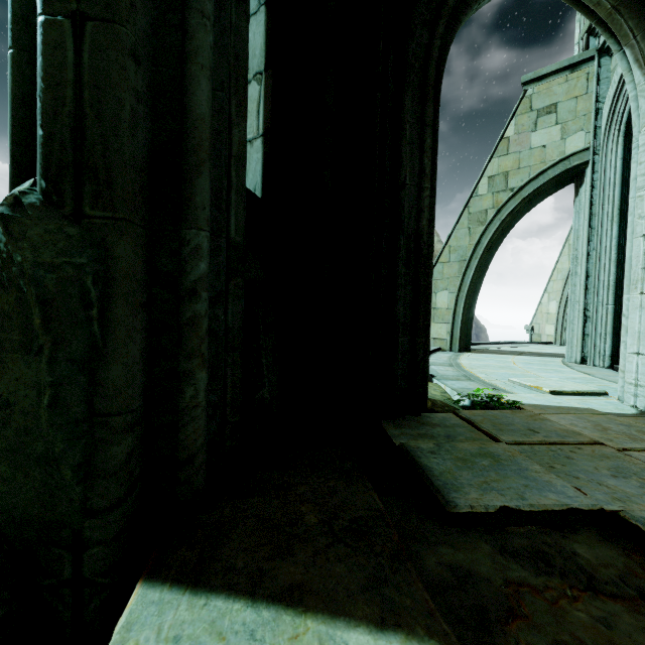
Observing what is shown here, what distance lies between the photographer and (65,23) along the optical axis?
1040mm

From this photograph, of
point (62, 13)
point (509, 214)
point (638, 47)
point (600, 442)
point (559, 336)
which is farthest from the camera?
point (559, 336)

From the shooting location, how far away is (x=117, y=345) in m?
1.10

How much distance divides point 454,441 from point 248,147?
109 inches

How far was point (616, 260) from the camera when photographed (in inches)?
251

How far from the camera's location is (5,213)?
98 centimetres

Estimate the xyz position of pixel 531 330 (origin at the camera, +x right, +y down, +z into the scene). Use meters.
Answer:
(8.55, 0.31, 13.19)

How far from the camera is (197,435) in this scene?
4.19 feet

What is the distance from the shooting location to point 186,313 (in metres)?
1.25

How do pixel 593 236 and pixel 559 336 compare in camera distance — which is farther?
pixel 559 336

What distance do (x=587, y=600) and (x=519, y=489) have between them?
0.58 metres

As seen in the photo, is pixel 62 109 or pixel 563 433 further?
pixel 563 433

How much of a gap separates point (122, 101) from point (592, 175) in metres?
8.73

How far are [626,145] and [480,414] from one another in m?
6.97

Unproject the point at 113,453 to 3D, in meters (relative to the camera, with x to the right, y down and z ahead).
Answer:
(-0.72, 0.45, 1.10)

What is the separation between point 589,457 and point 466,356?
19.0 feet

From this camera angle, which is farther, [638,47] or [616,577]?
[638,47]

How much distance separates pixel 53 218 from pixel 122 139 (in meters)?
0.34

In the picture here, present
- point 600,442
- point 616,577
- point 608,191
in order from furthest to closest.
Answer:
point 608,191, point 600,442, point 616,577

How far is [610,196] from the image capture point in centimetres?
646

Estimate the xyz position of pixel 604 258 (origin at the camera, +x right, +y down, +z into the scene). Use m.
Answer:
(5.70, -1.30, 6.53)

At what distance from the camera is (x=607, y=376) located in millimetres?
5539

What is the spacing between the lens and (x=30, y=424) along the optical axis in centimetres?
102
